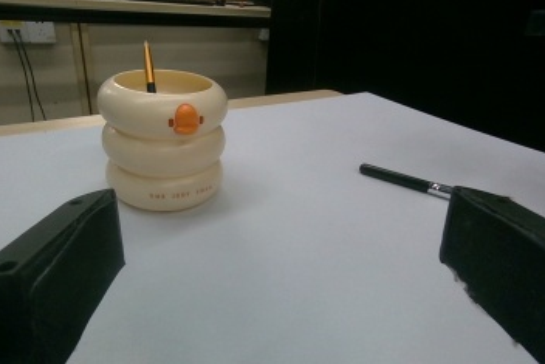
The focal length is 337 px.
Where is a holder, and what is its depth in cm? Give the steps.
Location: (161, 138)
Endpoints: (103, 140), (225, 140)
Apparent size = 225 − 103 = 122 px
Physical size ≈ 9.7 cm
Depth = focal length × physical size ÷ apparent size = 337 × 9.7 ÷ 122 = 26.8 cm
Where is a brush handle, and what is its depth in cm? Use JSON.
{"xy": [403, 179], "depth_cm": 36.2}
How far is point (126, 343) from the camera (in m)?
0.18
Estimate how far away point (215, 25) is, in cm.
123.4
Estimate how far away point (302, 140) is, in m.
0.45
